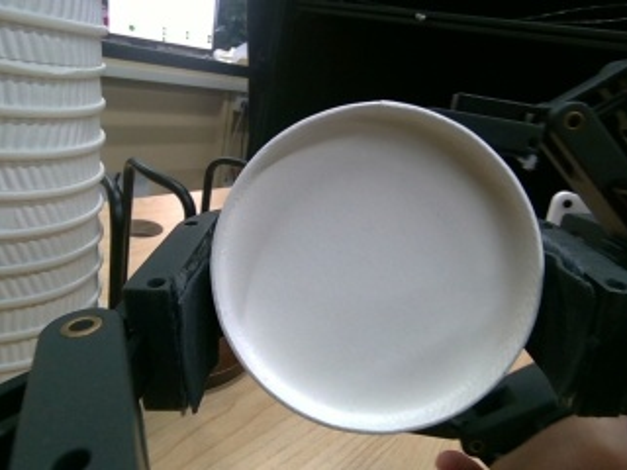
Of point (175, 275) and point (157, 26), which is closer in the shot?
point (175, 275)

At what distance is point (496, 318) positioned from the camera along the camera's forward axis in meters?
0.08

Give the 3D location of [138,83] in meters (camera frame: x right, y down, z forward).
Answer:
(-0.631, -0.547, 1.535)

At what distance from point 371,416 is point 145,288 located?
47 millimetres

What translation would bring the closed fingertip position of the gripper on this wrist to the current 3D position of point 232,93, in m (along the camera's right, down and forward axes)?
(-0.361, -0.615, 1.726)

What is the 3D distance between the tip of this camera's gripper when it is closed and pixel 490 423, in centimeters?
7.7

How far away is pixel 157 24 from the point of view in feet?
5.92

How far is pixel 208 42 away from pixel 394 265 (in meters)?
2.19

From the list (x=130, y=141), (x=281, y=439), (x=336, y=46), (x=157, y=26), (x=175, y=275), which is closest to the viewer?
(x=175, y=275)

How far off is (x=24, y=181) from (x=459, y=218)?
0.15 m

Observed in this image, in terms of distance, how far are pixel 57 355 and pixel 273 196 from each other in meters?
0.05

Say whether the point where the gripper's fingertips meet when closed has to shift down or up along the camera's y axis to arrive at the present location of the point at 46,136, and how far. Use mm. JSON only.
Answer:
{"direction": "up", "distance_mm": 38}

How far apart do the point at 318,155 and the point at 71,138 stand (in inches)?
4.94

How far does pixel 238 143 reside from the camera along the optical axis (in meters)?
1.94

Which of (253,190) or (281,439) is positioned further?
(281,439)

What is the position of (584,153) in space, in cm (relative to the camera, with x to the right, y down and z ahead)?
(7.3, -2.2, 11.2)

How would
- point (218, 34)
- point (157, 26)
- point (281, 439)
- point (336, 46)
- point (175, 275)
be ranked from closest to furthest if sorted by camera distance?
point (175, 275) → point (281, 439) → point (336, 46) → point (157, 26) → point (218, 34)

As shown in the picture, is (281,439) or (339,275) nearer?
(339,275)

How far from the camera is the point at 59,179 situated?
166 millimetres

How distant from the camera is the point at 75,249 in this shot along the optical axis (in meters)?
0.18

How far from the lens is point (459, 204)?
3.31 inches

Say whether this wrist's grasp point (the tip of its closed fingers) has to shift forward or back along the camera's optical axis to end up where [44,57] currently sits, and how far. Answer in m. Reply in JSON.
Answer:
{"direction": "forward", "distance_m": 0.034}

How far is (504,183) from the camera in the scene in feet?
0.26

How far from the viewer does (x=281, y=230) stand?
8.7 cm

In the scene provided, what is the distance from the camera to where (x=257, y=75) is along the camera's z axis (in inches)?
59.03

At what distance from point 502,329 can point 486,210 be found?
23 mm

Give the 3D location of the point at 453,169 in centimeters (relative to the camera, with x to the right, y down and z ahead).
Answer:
(2.8, -1.3, 8.3)
